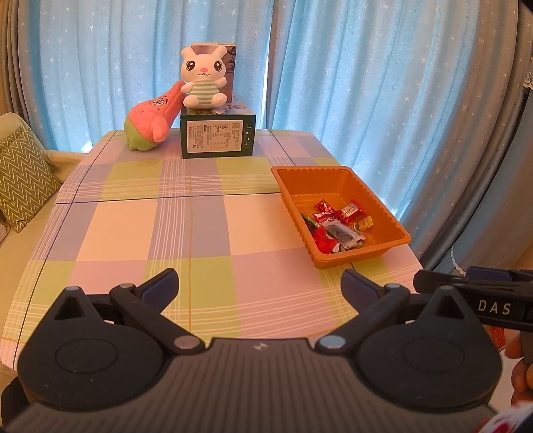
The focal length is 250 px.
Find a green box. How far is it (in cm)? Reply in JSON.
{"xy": [221, 131], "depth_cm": 63.8}
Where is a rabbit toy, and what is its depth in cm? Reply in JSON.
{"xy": [202, 71], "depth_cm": 55.9}
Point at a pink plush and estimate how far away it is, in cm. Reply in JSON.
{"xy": [149, 122], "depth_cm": 62.2}
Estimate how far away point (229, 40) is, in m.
0.756
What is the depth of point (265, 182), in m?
0.615
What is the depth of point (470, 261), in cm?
91.1
